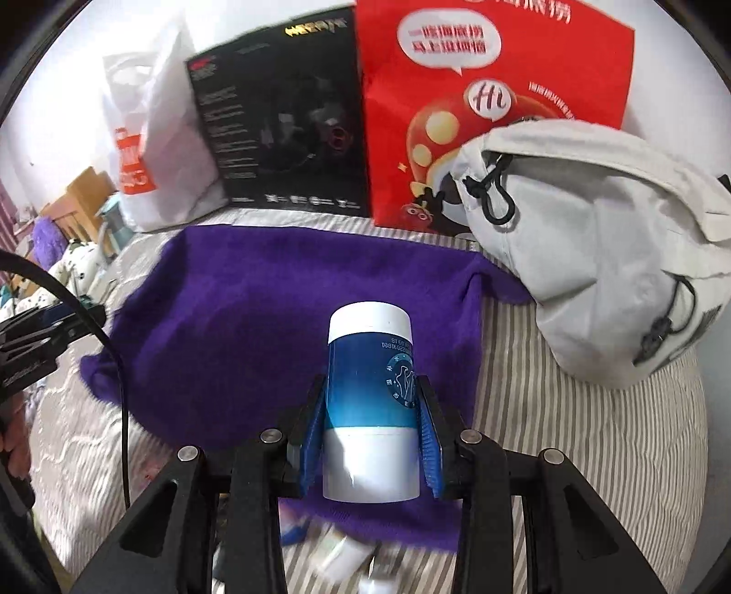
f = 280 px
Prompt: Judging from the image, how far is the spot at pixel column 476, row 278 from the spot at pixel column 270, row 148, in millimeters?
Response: 254 millimeters.

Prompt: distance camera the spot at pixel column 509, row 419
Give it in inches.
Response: 6.9 inches.

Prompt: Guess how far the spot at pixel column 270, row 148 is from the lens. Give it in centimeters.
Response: 26.1 centimeters.

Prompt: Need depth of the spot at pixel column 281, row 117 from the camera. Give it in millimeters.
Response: 227 millimeters.

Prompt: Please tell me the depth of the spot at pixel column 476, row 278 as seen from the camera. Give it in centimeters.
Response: 20.1 centimeters.

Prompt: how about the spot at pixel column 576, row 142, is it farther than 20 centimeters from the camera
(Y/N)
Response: N.

